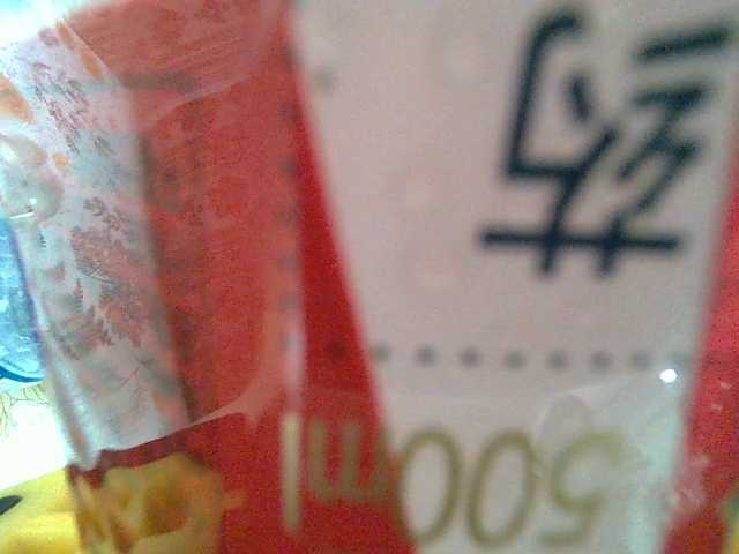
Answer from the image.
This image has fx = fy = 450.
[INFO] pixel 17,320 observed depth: 15.6 centimeters.
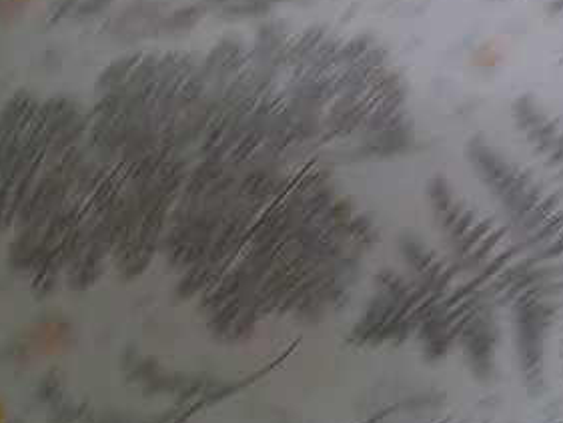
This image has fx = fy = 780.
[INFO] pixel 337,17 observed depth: 26.2 centimeters.
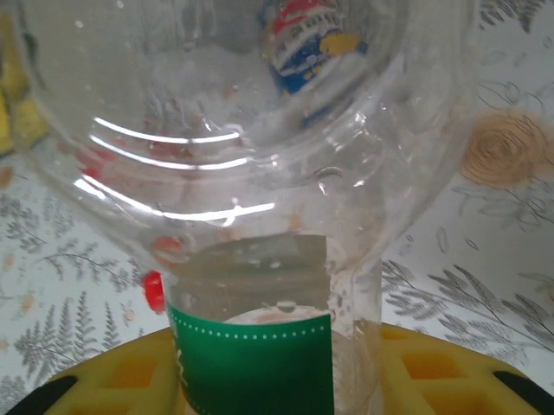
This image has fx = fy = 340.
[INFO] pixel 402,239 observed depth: 18.7 centimeters.
